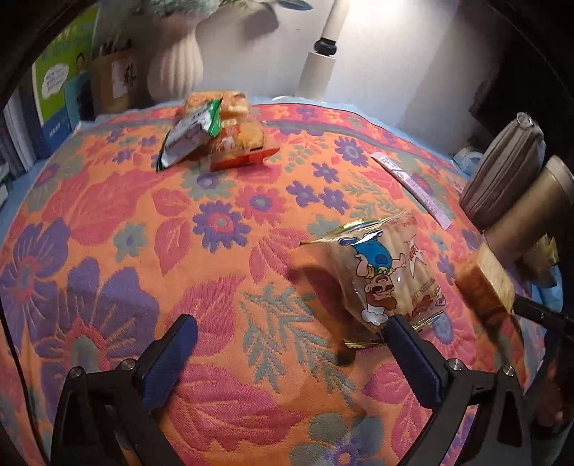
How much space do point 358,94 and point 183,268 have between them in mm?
475

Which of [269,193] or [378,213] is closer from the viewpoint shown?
[269,193]

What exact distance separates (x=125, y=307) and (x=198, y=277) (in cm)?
5.0

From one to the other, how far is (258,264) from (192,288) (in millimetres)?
44

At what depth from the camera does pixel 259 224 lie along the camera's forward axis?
0.515 ft

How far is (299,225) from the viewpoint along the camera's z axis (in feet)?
0.544

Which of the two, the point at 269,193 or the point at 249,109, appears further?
the point at 249,109

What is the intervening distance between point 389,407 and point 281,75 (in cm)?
49.2

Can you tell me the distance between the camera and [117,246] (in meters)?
0.117

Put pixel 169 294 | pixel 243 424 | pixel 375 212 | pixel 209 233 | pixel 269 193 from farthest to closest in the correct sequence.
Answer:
1. pixel 375 212
2. pixel 269 193
3. pixel 209 233
4. pixel 169 294
5. pixel 243 424

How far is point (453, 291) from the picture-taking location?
0.169 metres

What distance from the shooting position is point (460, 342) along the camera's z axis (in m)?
0.139

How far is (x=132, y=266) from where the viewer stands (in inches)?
4.47

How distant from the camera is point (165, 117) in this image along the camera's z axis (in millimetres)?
211

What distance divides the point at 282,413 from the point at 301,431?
0.015 metres

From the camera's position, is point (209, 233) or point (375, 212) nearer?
point (209, 233)

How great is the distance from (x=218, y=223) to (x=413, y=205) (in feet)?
0.707

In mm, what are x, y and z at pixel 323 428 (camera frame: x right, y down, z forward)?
(19, 95, 91)

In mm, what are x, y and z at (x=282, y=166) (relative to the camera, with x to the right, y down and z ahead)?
(-6, -85, 204)

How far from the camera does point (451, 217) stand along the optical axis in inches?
9.51

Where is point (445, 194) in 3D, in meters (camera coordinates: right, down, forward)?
(0.245, -0.092, 0.273)

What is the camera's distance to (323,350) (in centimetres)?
11.7

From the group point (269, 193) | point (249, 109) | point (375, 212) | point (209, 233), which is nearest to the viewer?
point (209, 233)
